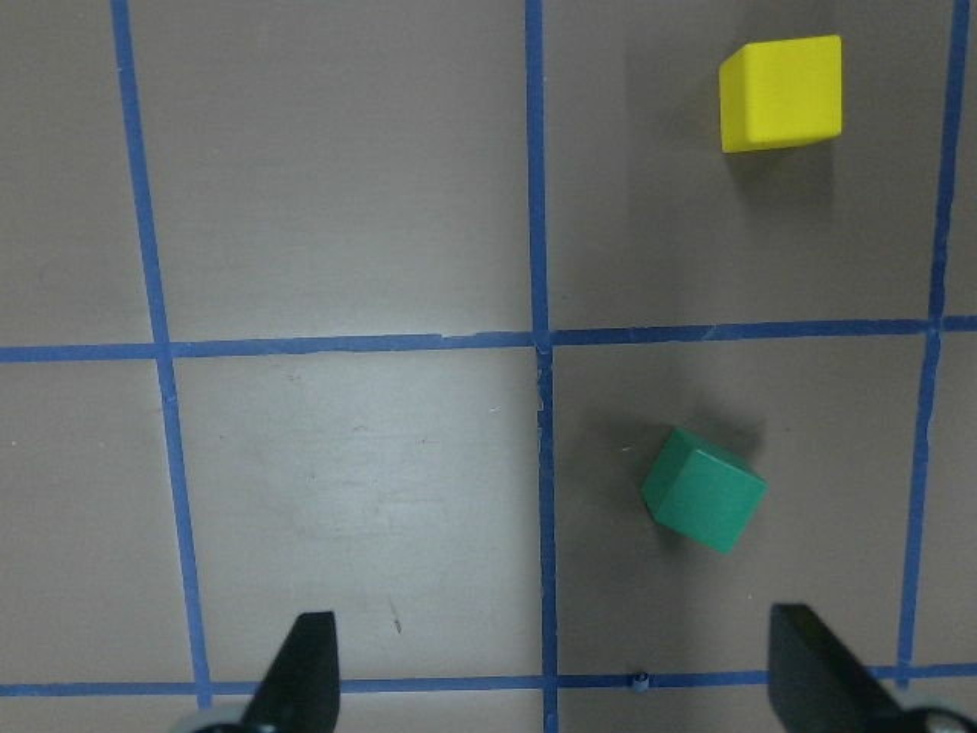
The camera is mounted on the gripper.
Input: the yellow cube seen at (783, 90), width
(Unit: inches)
Output: 2.5
Input: How far is it from the yellow cube seen at (783, 90) over to the green cube seen at (702, 489), in inches?
Output: 8.6
Input: What is the distance between the camera and the green cube seen at (702, 489), in inches?
Output: 16.0
